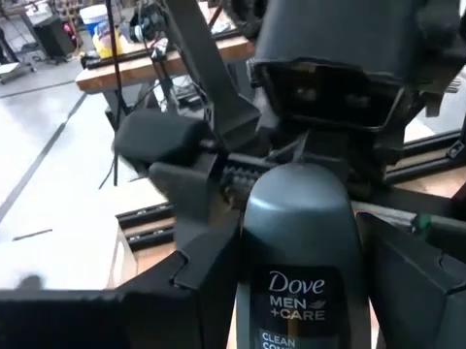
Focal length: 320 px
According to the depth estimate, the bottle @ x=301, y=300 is 8.2 cm from the camera.
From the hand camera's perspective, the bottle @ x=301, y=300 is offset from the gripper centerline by 0.3 cm down.
